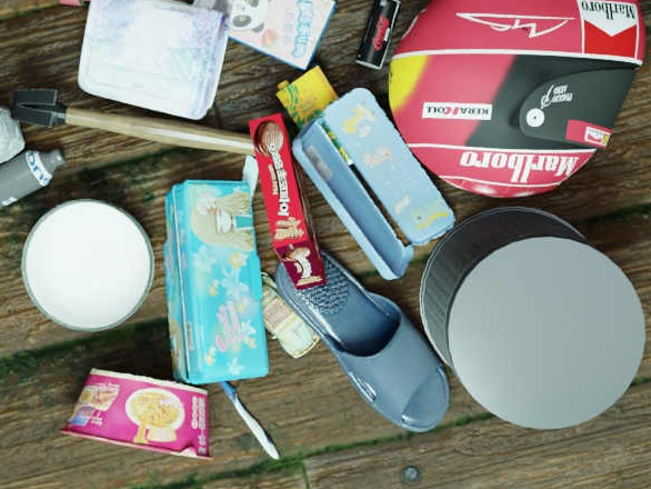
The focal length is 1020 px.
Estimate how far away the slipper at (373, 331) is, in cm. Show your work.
Opposite edges: (280, 262), (418, 431)
True span across the view ~ 25.0 cm
Span in pixels = sqrt((418 - 280)**2 + (431 - 262)**2) = 218 px
Distance from the camera = focal length * true span / span in pixels = 1020 * 25.0 / 218 = 117.0 cm
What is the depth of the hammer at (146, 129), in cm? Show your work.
Opposite edges: (12, 103), (251, 138)
True span across the view ~ 27.8 cm
Span in pixels = sqrt((251 - 12)**2 + (138 - 103)**2) = 242 px
Distance from the camera = focal length * true span / span in pixels = 1020 * 27.8 / 242 = 117.2 cm
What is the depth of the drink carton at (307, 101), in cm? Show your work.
Opposite edges: (285, 109), (327, 80)
True span across the view ~ 6.0 cm
Span in pixels = sqrt((327 - 285)**2 + (109 - 80)**2) = 51 px
Distance from the camera = focal length * true span / span in pixels = 1020 * 6.0 / 51 = 120.0 cm
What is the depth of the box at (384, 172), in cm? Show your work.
Opposite edges: (326, 106), (426, 243)
True span across the view ~ 19.3 cm
Span in pixels = sqrt((426 - 326)**2 + (243 - 106)**2) = 170 px
Distance from the camera = focal length * true span / span in pixels = 1020 * 19.3 / 170 = 115.8 cm
